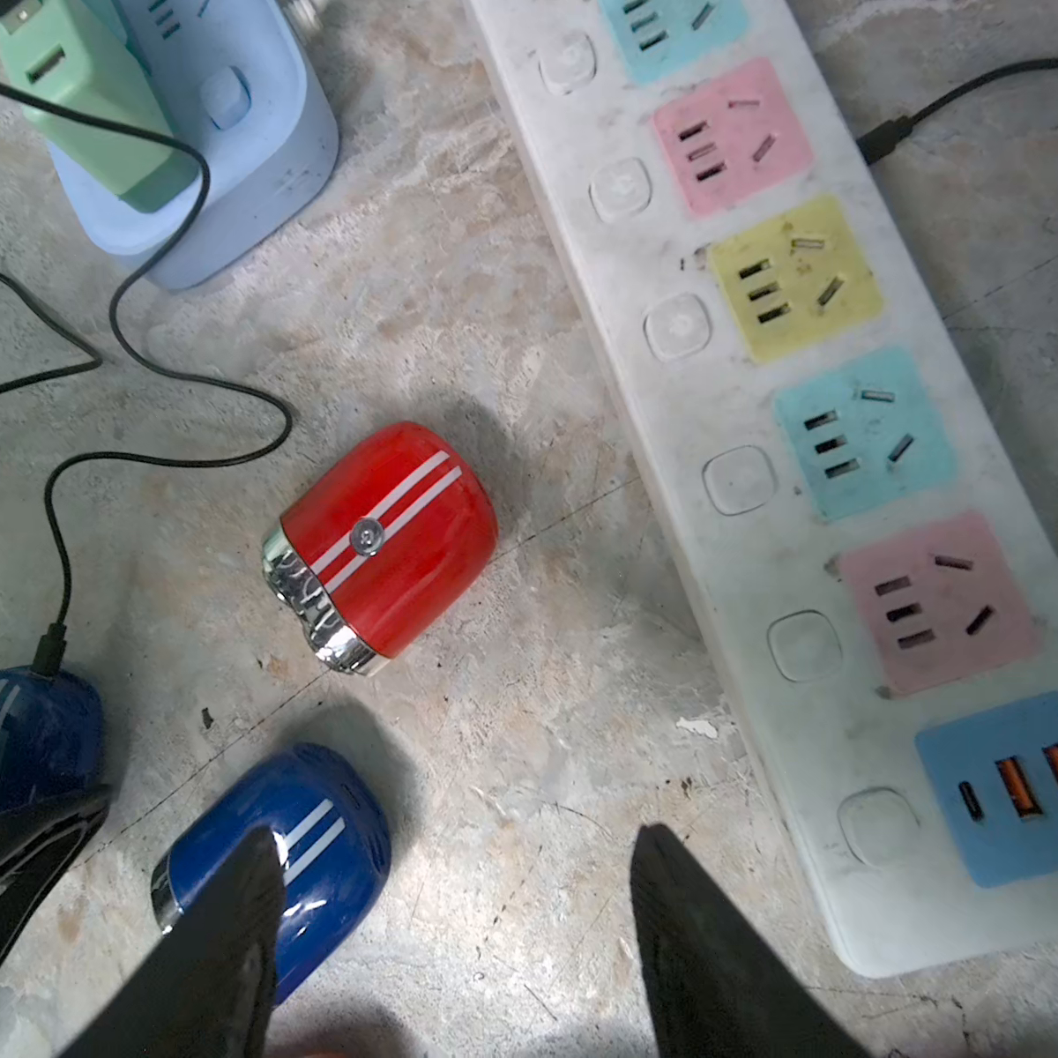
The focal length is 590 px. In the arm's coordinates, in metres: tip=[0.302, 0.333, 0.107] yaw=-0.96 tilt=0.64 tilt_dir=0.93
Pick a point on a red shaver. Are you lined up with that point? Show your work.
Red shaver: at (381, 541)
Going straight down, the gripper lands at: (516, 737)
Offset right in the picture ≈ -0.036 m
Offset up in the picture ≈ 0.056 m
Picture right, in the arm's axes = (cos(yaw), sin(yaw)) = (cos(-0.96), sin(-0.96)) = (0.574, -0.819)
Picture up, in the arm's axes = (-sin(yaw), cos(yaw)) = (0.819, 0.574)
Move = offset right × picture right + offset up × picture up = -0.036 × (0.574, -0.819) + 0.056 × (0.819, 0.574) = (0.025, 0.062) m
Goal = tip + move = (0.302, 0.333) + (0.025, 0.062) = (0.327, 0.395) m
Distance to move = √(0.025² + 0.062²) = 0.067 m
Lined up (within 0.02 m)? 0.067 ≥ 0.02, so no
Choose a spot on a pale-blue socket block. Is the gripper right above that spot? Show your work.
Pale-blue socket block: at (264, 137)
Going straight down, the gripper lands at: (516, 737)
Offset right in the picture ≈ -0.080 m
Offset up in the picture ≈ 0.183 m
Picture right, in the arm's axes = (cos(yaw), sin(yaw)) = (cos(-0.96), sin(-0.96)) = (0.574, -0.819)
Picture up, in the arm's axes = (-sin(yaw), cos(yaw)) = (0.819, 0.574)
Move = offset right × picture right + offset up × picture up = -0.080 × (0.574, -0.819) + 0.183 × (0.819, 0.574) = (0.104, 0.171) m
Goal = tip + move = (0.302, 0.333) + (0.104, 0.171) = (0.406, 0.504) m
Distance to move = √(0.104² + 0.171²) = 0.200 m
Lined up (within 0.02 m)? 0.200 ≥ 0.02, so no
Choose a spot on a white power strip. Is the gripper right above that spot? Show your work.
White power strip: at (619, 275)
Going straight down, the gripper lands at: (516, 737)
Offset right in the picture ≈ 0.033 m
Offset up in the picture ≈ 0.126 m
Picture right, in the arm's axes = (cos(yaw), sin(yaw)) = (cos(-0.96), sin(-0.96)) = (0.574, -0.819)
Picture up, in the arm's axes = (-sin(yaw), cos(yaw)) = (0.819, 0.574)
Move = offset right × picture right + offset up × picture up = 0.033 × (0.574, -0.819) + 0.126 × (0.819, 0.574) = (0.122, 0.045) m
Goal = tip + move = (0.302, 0.333) + (0.122, 0.045) = (0.424, 0.378) m
Distance to move = √(0.122² + 0.045²) = 0.130 m
Lined up (within 0.02 m)? 0.130 ≥ 0.02, so no
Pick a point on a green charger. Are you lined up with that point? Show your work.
Green charger: at (129, 161)
Going straight down, the gripper lands at: (516, 737)
Offset right in the picture ≈ -0.112 m
Offset up in the picture ≈ 0.163 m
Picture right, in the arm's axes = (cos(yaw), sin(yaw)) = (cos(-0.96), sin(-0.96)) = (0.574, -0.819)
Picture up, in the arm's axes = (-sin(yaw), cos(yaw)) = (0.819, 0.574)
Move = offset right × picture right + offset up × picture up = -0.112 × (0.574, -0.819) + 0.163 × (0.819, 0.574) = (0.069, 0.185) m
Goal = tip + move = (0.302, 0.333) + (0.069, 0.185) = (0.371, 0.518) m
Distance to move = √(0.069² + 0.185²) = 0.197 m
Lined up (within 0.02 m)? 0.197 ≥ 0.02, so no
